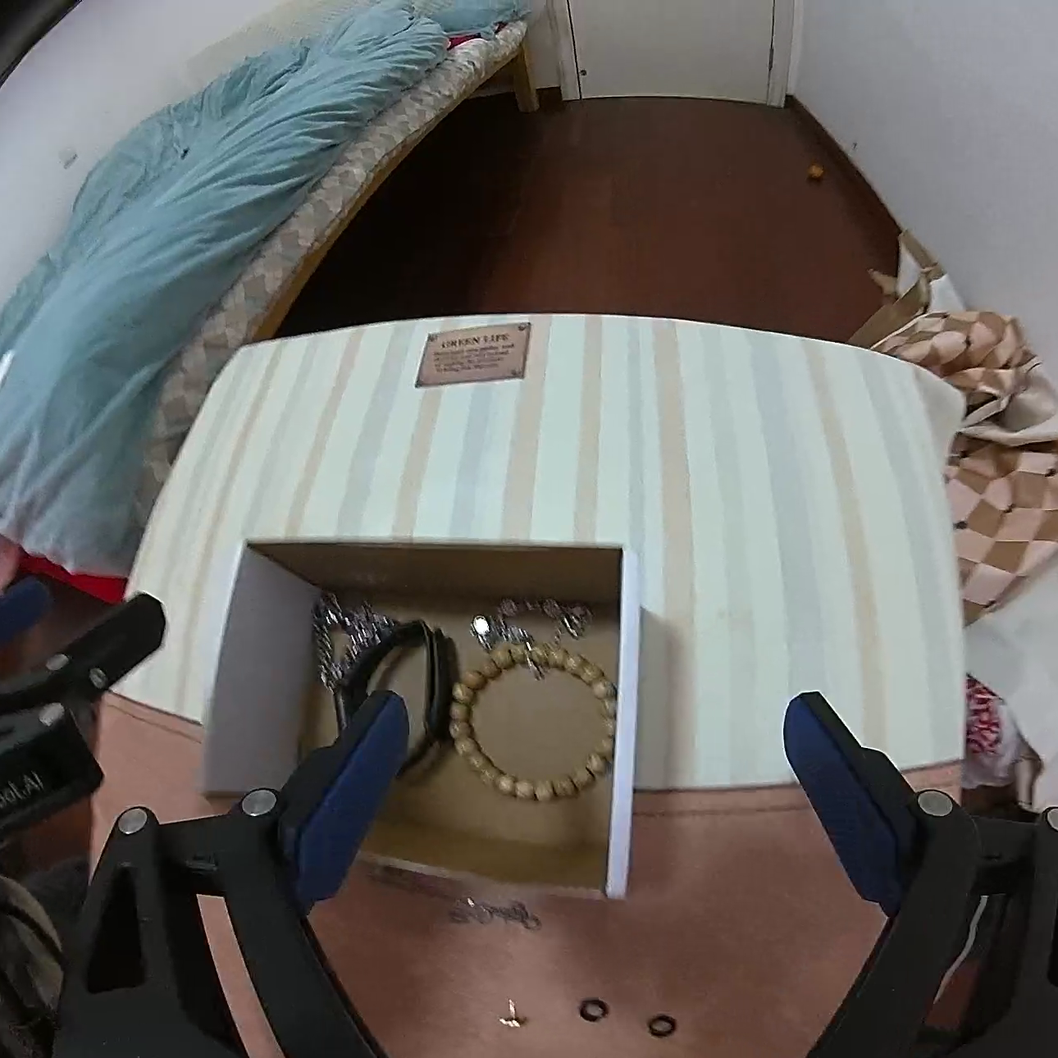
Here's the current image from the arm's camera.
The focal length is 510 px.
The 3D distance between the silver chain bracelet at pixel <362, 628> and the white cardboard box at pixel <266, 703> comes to 6.6 centimetres.
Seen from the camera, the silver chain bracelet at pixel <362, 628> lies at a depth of 24.3 centimetres.
